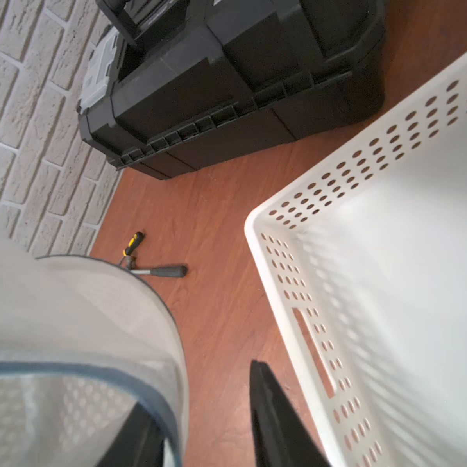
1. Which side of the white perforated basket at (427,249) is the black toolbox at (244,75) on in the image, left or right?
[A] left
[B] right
A
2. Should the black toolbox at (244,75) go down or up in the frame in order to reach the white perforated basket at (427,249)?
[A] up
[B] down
B
